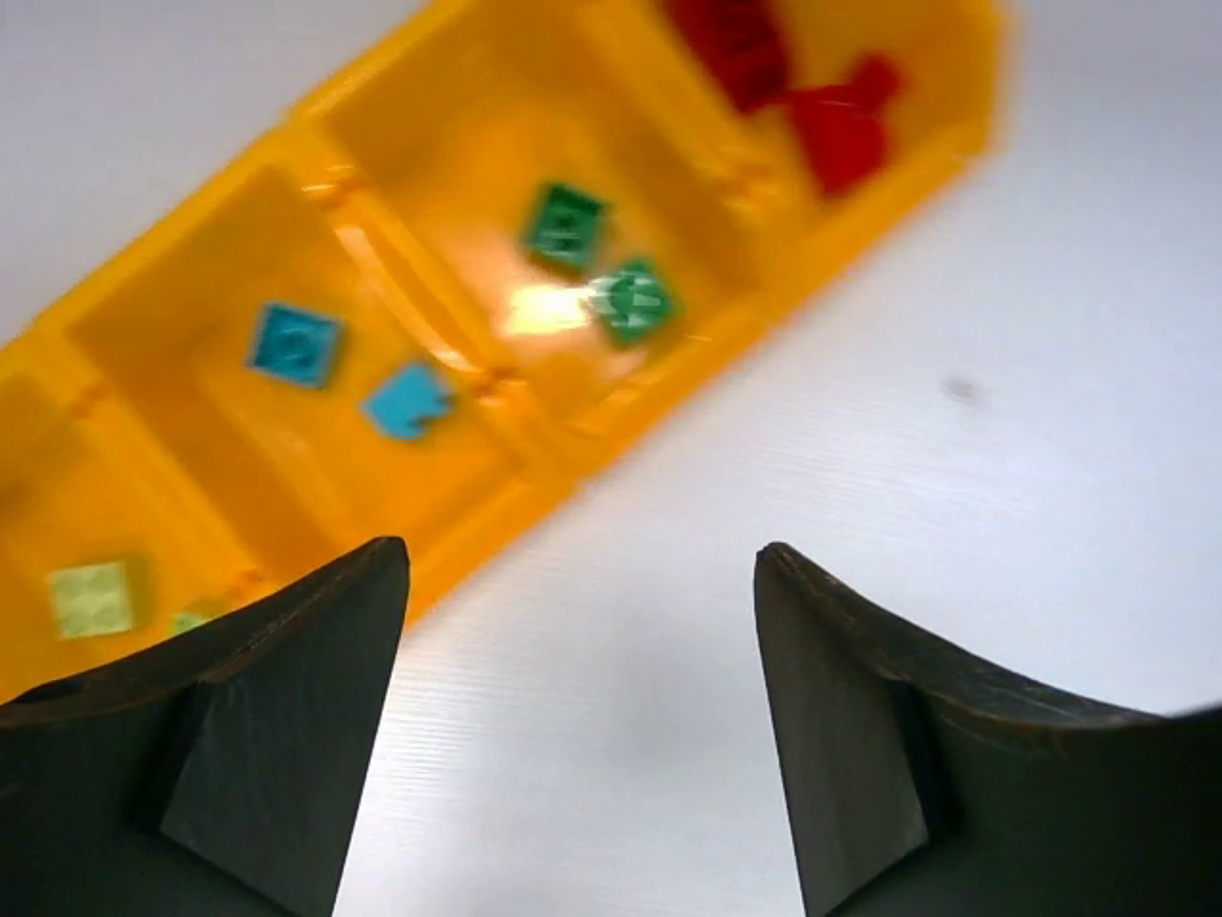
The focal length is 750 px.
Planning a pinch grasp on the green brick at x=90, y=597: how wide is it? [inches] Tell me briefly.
The green brick at x=90, y=597: about 1.3 inches.
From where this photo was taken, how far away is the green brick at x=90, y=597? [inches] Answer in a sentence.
It's 12.9 inches away.
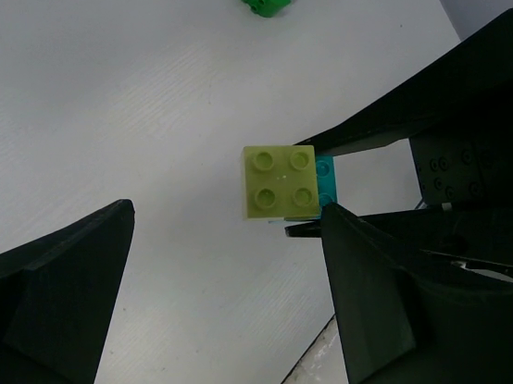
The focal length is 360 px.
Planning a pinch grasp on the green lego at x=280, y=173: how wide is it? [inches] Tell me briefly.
The green lego at x=280, y=173: about 1.2 inches.
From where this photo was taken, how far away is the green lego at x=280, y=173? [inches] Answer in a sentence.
It's 6.1 inches away.
